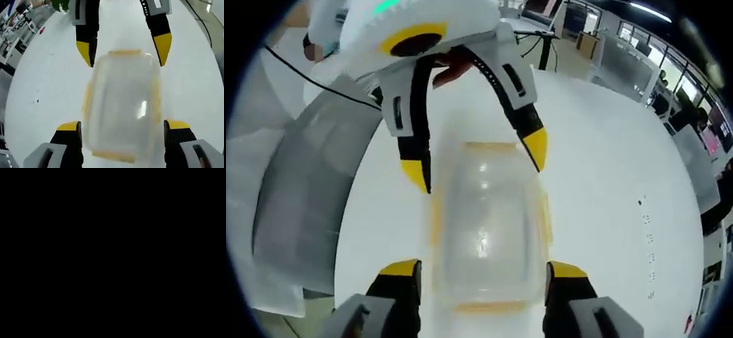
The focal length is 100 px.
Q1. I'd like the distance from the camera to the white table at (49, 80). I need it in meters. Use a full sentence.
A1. In camera coordinates, the white table at (49, 80) has a depth of 0.321m.

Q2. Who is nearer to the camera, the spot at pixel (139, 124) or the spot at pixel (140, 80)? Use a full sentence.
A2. Of the spot at pixel (139, 124) and the spot at pixel (140, 80), the camera is closer to the spot at pixel (139, 124).

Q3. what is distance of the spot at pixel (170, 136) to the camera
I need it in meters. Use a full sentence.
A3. The distance from the camera to the spot at pixel (170, 136) is 0.069m.

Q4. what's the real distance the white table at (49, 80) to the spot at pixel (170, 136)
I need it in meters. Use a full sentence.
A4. The spot at pixel (170, 136) lies at a distance from the white table at (49, 80) of about 0.383m.

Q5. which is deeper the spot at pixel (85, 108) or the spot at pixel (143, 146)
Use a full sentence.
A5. Ranking the spot at pixel (85, 108) and the spot at pixel (143, 146) by depth, the farther comes out as the spot at pixel (85, 108).

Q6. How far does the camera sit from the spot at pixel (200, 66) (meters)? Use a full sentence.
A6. From where the picture was taken, the spot at pixel (200, 66) is about 0.181m away.

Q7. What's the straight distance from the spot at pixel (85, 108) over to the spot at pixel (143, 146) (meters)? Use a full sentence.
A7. The distance separating the spot at pixel (85, 108) and the spot at pixel (143, 146) is roughly 0.160m.

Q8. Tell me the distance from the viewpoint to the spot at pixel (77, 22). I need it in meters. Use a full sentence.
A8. Along the camera's viewing axis, the spot at pixel (77, 22) is 0.102m out.

